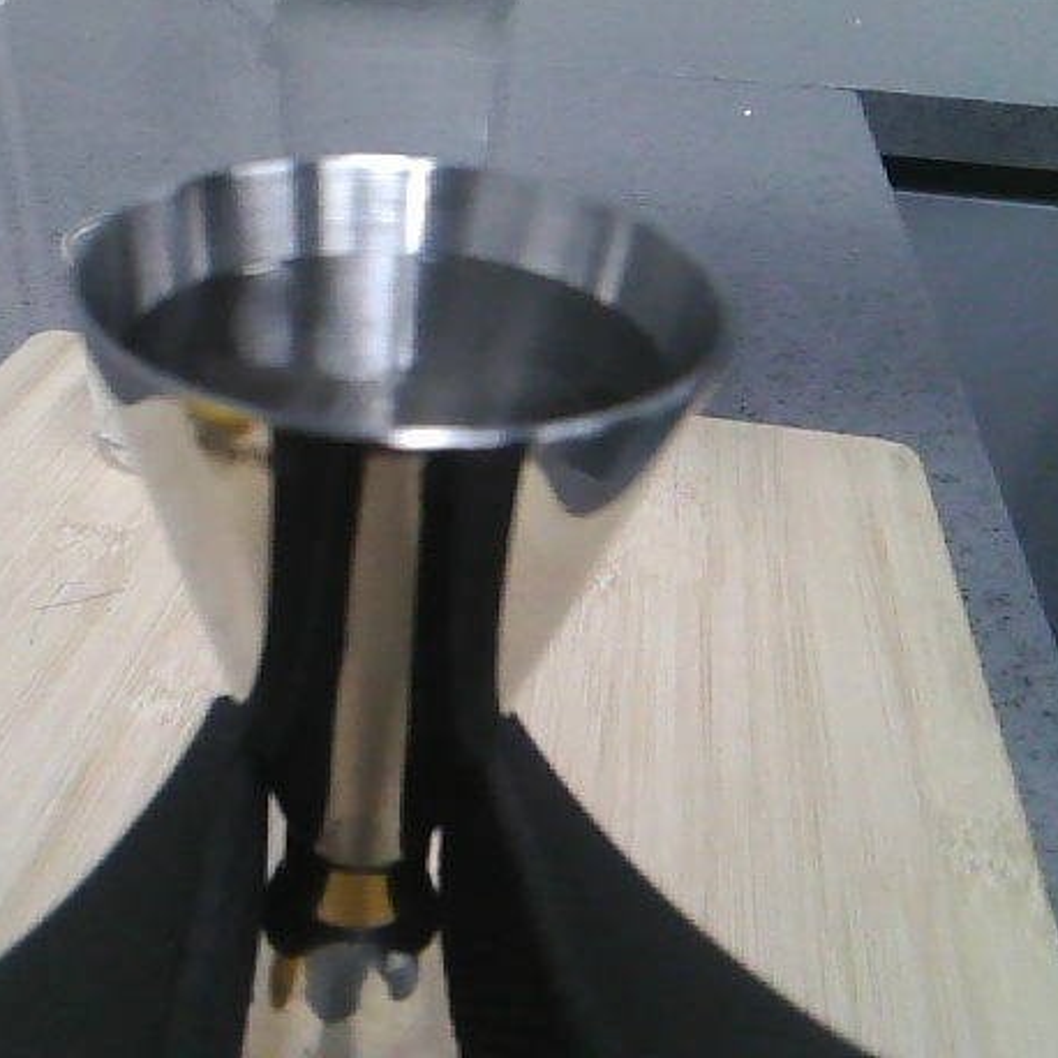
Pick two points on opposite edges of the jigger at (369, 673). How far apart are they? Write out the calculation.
Real size ≈ 7.6 cm
Edge pixels: (368, 967), (372, 154)
Apparent size = √((372 − 368)² + (967 − 154)²) = 813 px
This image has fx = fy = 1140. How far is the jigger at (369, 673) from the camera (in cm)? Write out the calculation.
Distance = focal length × real size ÷ apparent size = 1140 × 7.6 ÷ 813 = 10.7 cm
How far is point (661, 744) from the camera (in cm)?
23.7
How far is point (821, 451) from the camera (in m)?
0.33
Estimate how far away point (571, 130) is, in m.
0.63
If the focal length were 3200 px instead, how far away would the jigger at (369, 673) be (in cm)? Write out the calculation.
Distance = focal length × real size ÷ apparent size = 3200 × 7.6 ÷ 813 = 29.9 cm
